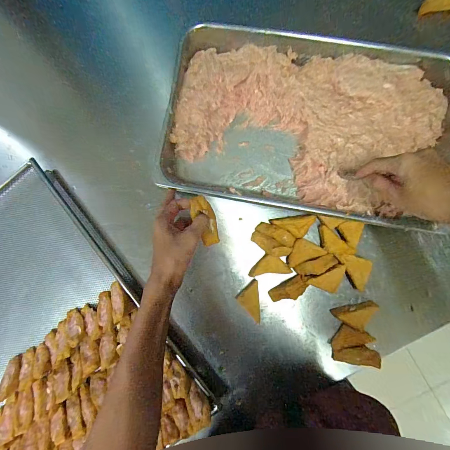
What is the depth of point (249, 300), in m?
0.54
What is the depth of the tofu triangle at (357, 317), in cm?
52.8
